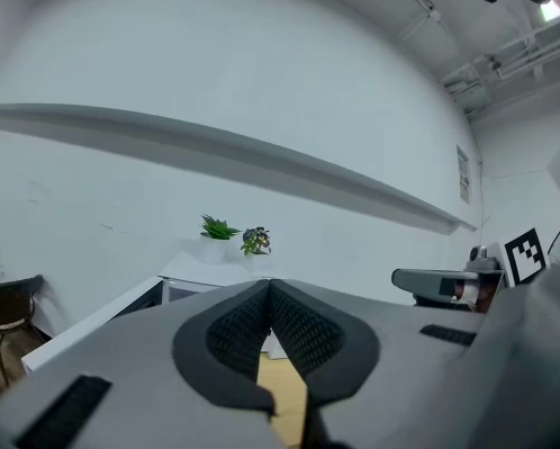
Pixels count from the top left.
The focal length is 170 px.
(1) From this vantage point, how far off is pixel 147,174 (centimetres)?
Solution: 60.3 centimetres
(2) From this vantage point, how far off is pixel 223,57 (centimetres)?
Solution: 50.4 centimetres
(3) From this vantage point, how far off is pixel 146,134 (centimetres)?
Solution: 57.2 centimetres
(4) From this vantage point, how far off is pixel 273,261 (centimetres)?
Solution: 82.2 centimetres
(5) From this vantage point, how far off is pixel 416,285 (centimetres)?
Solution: 17.2 centimetres
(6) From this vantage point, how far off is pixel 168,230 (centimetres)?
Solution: 66.1 centimetres
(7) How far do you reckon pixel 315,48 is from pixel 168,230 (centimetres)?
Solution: 120.8 centimetres
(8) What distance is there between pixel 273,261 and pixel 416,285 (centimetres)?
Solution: 68.6 centimetres
